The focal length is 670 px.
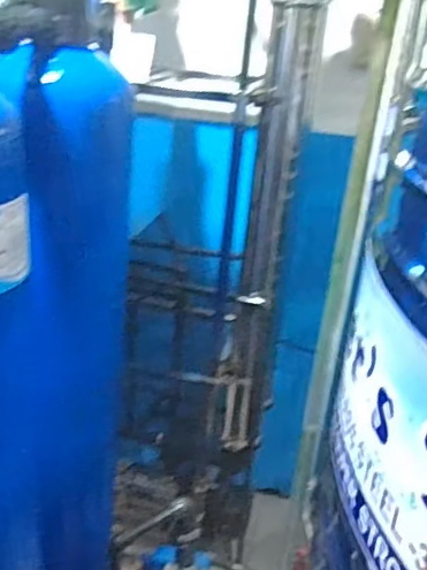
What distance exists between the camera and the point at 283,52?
1.428 m

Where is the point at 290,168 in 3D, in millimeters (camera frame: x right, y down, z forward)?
(174, -264, 1543)

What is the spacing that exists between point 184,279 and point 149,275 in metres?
0.106

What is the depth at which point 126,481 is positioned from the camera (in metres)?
2.200

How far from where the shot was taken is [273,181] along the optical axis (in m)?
1.560

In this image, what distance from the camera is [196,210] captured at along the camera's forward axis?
6.576 ft

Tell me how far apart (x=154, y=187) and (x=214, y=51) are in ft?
1.555

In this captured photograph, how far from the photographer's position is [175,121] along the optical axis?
6.157 feet

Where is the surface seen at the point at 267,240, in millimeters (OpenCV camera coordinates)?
(128, -107, 1621)

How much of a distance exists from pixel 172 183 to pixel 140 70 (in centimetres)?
40.7

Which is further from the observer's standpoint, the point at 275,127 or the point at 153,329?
the point at 153,329

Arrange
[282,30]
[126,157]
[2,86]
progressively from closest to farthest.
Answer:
[2,86]
[126,157]
[282,30]

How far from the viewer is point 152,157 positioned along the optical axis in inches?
73.97

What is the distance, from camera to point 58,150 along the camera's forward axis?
106.0 cm

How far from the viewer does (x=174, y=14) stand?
1918 millimetres

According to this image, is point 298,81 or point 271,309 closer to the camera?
point 298,81

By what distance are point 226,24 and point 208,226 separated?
591 mm

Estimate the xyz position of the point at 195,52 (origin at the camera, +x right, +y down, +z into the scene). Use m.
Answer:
(-0.059, -0.716, 2.082)

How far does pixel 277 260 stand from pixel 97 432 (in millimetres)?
598

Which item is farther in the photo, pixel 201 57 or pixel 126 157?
pixel 201 57

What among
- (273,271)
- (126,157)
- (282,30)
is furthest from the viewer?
(273,271)

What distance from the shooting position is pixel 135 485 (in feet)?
7.208

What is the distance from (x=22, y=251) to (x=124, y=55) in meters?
0.933
